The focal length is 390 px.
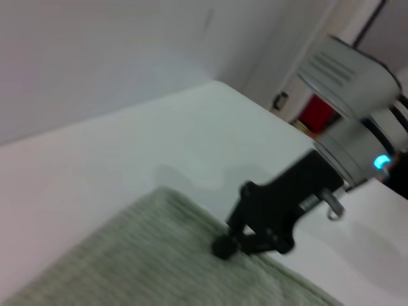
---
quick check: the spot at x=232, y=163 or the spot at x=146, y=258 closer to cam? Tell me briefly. Going with the spot at x=146, y=258.
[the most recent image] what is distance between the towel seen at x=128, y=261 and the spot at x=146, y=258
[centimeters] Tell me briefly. Around 1.8 cm, point to point.
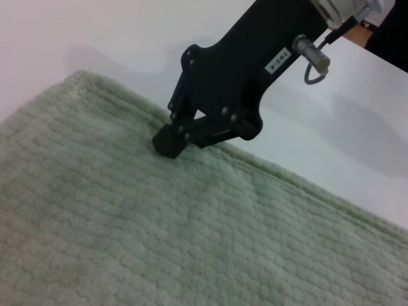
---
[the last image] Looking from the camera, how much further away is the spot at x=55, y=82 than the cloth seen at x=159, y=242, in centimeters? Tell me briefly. 7.9 cm behind.
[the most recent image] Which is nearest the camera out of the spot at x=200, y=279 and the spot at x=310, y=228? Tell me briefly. The spot at x=200, y=279, it seems.
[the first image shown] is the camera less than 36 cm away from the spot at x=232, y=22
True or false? false
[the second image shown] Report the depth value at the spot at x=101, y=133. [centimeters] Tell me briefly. Looks like 29.1 cm.
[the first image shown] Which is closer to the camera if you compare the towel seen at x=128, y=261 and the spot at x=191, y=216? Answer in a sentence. That would be the towel seen at x=128, y=261.
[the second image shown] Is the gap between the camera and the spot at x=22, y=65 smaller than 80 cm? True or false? true
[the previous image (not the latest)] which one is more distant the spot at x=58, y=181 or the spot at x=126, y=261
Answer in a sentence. That's the spot at x=58, y=181.
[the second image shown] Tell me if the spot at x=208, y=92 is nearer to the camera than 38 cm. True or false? true
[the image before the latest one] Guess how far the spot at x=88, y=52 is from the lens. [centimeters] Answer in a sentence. It's 46.1 cm away.
